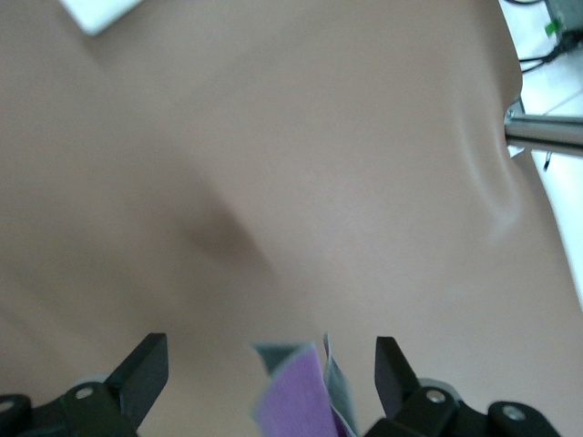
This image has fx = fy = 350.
[request] How far does point (116, 35) lie from the point of view of this shot? Reply in plain English.
[reply] I'd estimate 439 mm.
[request] Tell me how much more distant point (237, 391) is than point (322, 417). Reply in plain English.
[reply] Roughly 440 mm.
[request] Is point (386, 318) located more distant from the camera compared to point (33, 239)? (Y/N)
[reply] Y
[request] What's the 3D distance point (163, 321) to point (436, 35)? Reply in plain English.
[reply] They're about 604 mm apart.
